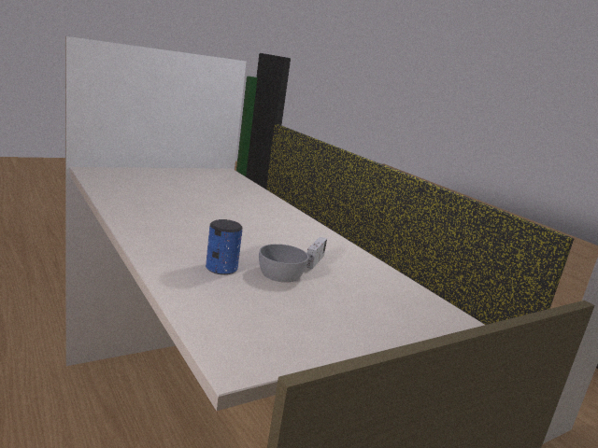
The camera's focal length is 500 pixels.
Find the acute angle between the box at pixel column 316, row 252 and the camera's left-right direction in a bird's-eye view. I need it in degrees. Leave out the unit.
71
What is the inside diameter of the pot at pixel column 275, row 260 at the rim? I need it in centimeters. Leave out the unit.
11.1
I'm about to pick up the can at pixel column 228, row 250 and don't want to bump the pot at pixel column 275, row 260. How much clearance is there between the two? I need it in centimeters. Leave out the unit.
4.4
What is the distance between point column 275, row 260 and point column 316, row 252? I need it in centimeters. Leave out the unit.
10.3
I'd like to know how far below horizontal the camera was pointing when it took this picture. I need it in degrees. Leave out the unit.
18
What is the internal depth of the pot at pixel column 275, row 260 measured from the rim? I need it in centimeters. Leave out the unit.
5.0
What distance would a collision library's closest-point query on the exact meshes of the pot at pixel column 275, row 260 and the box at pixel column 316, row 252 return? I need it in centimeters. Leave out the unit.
2.4
